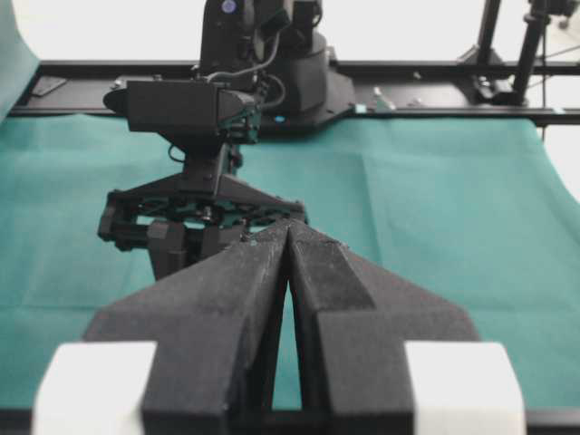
**Question:** Locate a black frame rail and estimate the distance from the camera (m).
**Answer:** (407,108), 0.72 m

